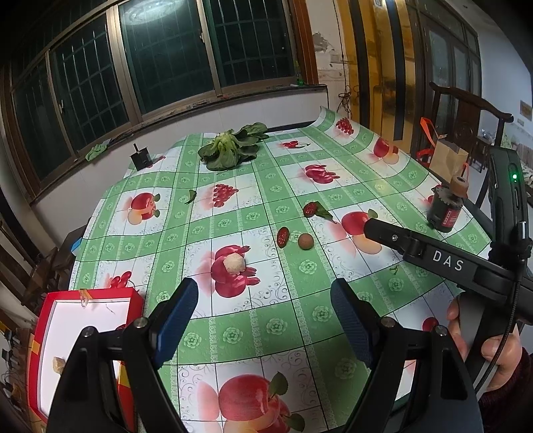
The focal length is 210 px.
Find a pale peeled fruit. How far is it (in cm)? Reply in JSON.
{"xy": [234, 263], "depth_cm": 25.4}
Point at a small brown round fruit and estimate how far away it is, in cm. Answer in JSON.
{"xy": [306, 241], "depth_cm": 26.5}
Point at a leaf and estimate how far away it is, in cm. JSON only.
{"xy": [278, 387], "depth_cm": 15.0}
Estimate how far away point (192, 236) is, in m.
0.332
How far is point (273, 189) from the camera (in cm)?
39.8
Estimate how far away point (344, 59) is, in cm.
107.6
